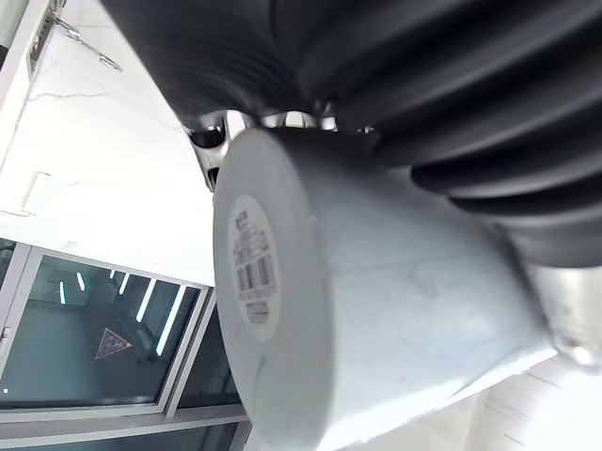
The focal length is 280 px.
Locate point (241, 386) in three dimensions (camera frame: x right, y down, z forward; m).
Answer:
(-0.023, 0.054, 0.097)

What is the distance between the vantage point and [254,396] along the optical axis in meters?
0.09

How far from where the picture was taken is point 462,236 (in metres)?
0.07

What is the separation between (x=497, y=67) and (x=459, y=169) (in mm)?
21

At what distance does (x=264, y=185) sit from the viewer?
0.248 feet

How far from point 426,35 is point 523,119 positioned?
0.90 inches

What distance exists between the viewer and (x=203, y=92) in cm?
7.5

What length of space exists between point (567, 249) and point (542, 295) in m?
0.02

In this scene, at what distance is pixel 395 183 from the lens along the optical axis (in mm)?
73

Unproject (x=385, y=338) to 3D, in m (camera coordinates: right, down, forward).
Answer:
(0.017, 0.024, 0.063)

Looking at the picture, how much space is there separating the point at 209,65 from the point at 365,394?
0.267 ft

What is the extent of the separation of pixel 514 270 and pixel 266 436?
0.273ft

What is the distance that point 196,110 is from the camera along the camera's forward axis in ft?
0.27

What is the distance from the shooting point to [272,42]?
0.06 metres

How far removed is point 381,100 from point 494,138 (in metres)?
0.02

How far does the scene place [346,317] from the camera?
0.199ft

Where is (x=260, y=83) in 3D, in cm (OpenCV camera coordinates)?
(-1.2, -3.6, 7.1)

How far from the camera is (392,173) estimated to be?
74 mm
